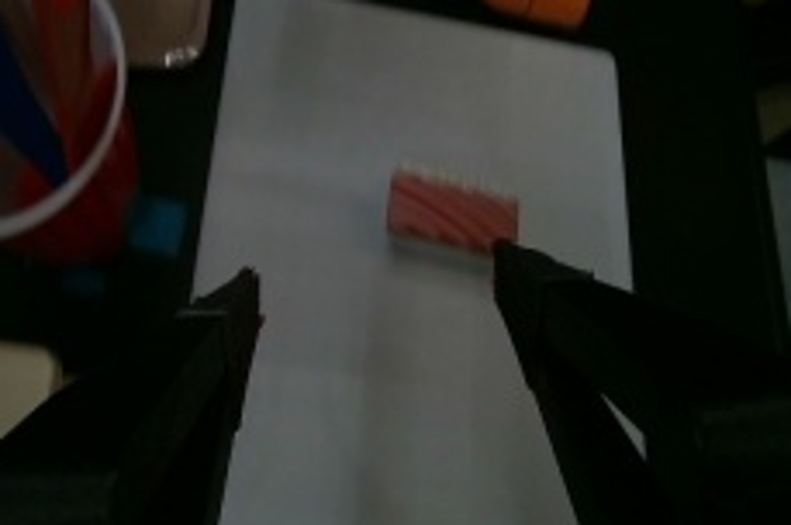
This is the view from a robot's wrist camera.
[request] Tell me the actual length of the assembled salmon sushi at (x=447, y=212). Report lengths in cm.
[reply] 7.3 cm
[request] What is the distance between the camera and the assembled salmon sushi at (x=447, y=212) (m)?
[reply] 0.298 m
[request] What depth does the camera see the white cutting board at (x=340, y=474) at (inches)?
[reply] 11.6 in
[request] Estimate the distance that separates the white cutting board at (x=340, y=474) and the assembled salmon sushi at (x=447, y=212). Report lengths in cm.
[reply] 12.2 cm
